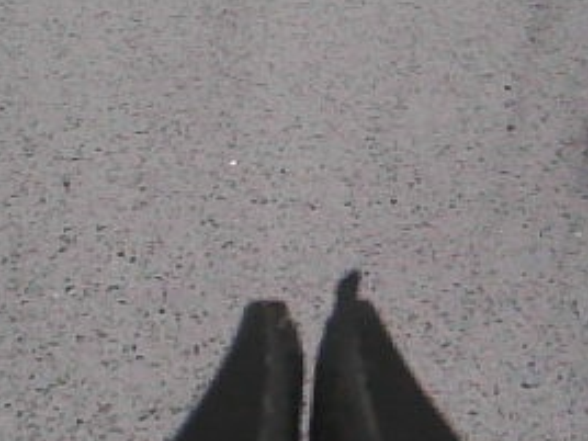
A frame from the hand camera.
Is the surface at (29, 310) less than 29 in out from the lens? Yes.
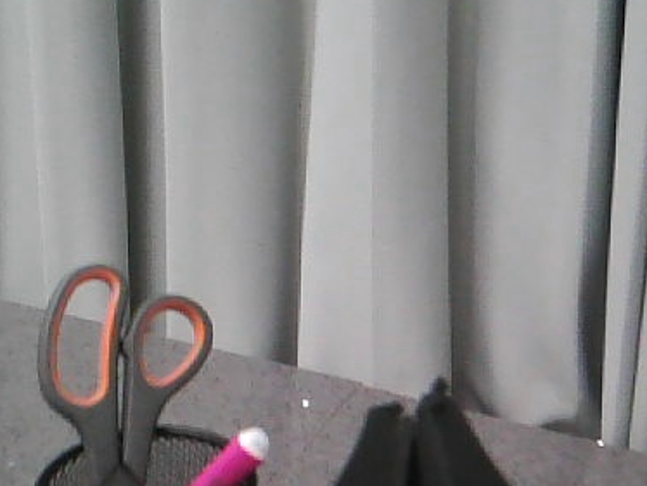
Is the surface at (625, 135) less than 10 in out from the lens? No.
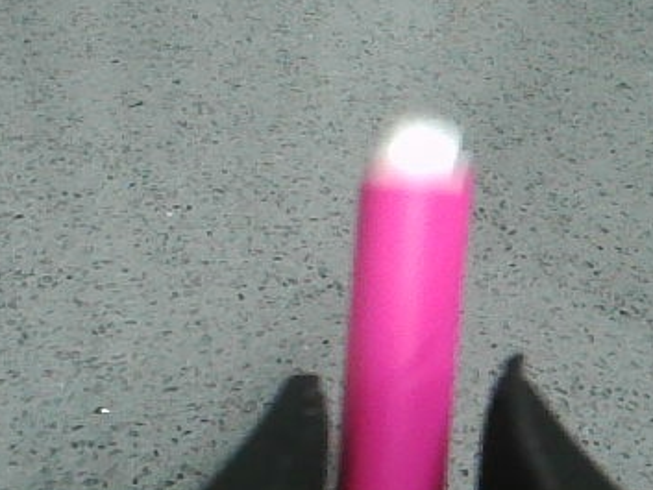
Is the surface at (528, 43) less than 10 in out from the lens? No.
